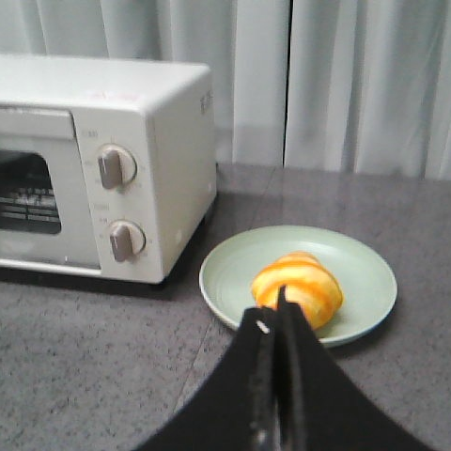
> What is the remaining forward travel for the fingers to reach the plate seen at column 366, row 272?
34.5 centimetres
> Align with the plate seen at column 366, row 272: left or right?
right
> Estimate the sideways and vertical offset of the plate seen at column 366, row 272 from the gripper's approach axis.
right by 10.3 centimetres, then down by 16.1 centimetres
